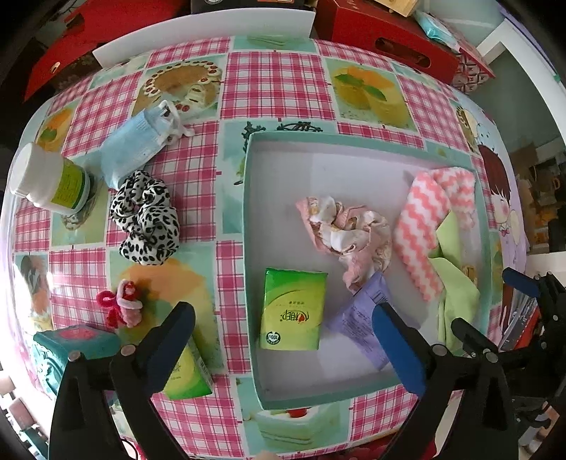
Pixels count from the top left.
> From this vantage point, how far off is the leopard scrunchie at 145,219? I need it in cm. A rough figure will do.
14
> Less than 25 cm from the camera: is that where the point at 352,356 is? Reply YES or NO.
YES
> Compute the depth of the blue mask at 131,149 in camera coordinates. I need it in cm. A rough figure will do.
16
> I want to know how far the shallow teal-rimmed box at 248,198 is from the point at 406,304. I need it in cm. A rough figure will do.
18
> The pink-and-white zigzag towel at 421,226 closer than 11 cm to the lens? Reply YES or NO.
NO
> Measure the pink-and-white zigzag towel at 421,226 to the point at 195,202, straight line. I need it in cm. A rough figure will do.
21
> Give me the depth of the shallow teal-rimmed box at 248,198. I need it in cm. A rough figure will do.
16
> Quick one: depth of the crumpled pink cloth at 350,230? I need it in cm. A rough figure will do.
17
